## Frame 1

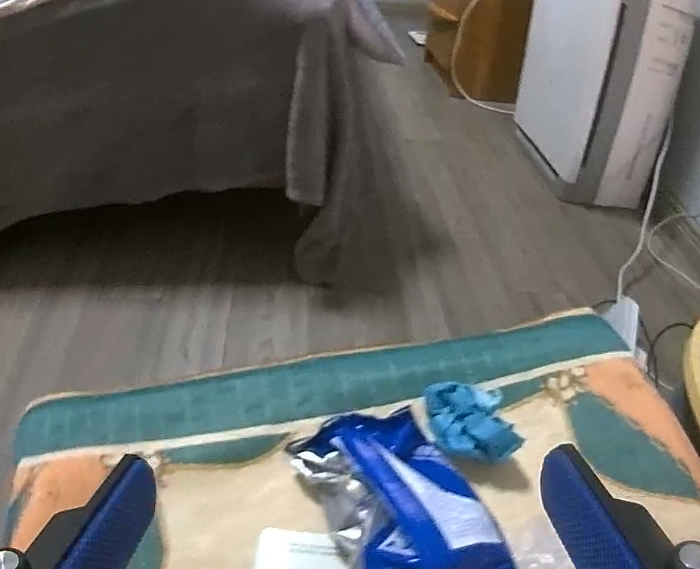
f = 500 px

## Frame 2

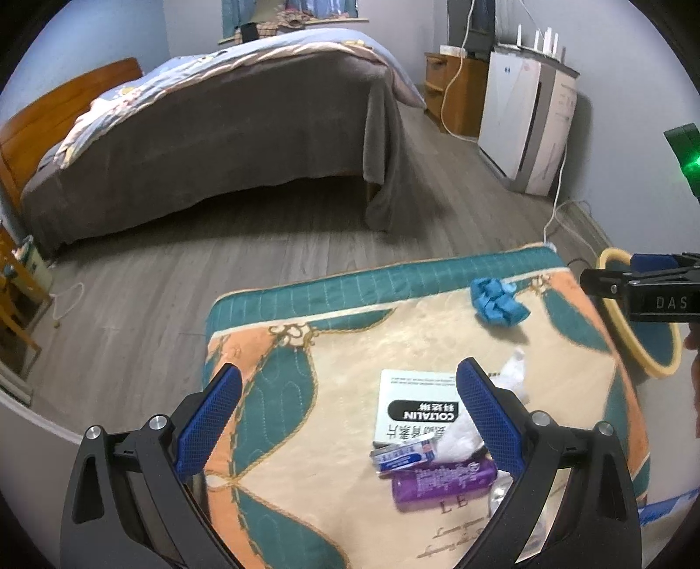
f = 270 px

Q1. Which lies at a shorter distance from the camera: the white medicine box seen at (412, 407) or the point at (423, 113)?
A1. white medicine box seen at (412, 407)

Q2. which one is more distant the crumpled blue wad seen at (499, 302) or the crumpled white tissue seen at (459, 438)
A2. crumpled blue wad

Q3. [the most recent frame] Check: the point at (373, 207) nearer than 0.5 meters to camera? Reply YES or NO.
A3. NO.

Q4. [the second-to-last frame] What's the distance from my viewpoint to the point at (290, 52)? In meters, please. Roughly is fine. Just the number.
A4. 0.61

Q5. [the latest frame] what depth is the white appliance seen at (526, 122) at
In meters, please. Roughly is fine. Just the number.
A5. 0.69

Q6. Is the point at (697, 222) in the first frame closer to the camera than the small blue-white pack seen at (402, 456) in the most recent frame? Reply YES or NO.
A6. NO.

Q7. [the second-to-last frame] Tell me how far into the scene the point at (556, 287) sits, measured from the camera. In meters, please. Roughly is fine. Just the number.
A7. 0.84

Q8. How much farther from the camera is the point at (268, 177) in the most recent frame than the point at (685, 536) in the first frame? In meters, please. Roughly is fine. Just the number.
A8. 0.42

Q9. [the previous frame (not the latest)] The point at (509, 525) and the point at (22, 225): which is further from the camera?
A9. point at (22, 225)

